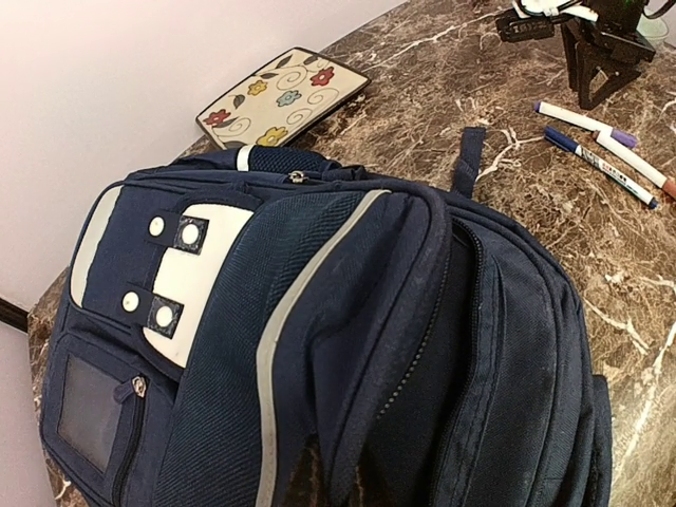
need distance the surface at (136, 24) to the surface at (338, 448)
(in centimeters) Round it. about 55 cm
Estimate the distance from the camera to the surface at (136, 24). (in centimeters) Round it. about 39 cm
please estimate depth for the surface at (459, 16)
(in centimeters) Round it. about 48 cm
Roughly how far is the surface at (359, 44) from the surface at (459, 16) in the actual scene (centimeters)? Round it. about 18 cm
